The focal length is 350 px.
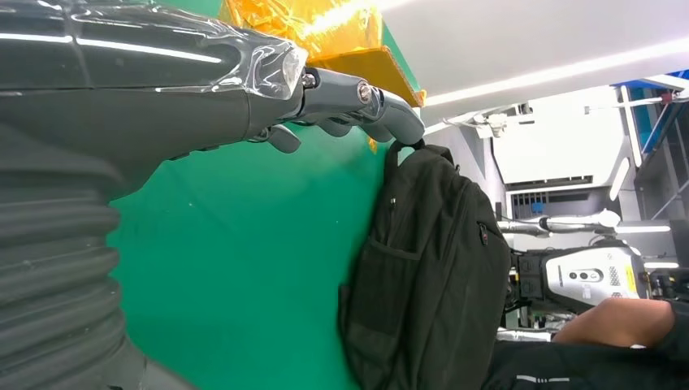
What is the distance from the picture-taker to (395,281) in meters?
0.506

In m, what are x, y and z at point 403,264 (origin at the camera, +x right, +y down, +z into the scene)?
(0.083, 0.098, 0.516)

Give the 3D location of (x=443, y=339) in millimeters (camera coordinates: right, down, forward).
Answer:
(130, 191, 471)

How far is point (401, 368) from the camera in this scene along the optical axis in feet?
1.516

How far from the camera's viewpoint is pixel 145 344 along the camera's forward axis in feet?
0.816

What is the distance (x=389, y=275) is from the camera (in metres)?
0.512

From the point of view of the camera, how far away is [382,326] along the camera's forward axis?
48.1 centimetres

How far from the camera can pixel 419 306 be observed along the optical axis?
47.8cm

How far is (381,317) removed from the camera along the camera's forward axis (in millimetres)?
486

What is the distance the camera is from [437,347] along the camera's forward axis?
1.525 ft

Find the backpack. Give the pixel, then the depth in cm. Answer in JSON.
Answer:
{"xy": [431, 269], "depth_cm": 50.2}
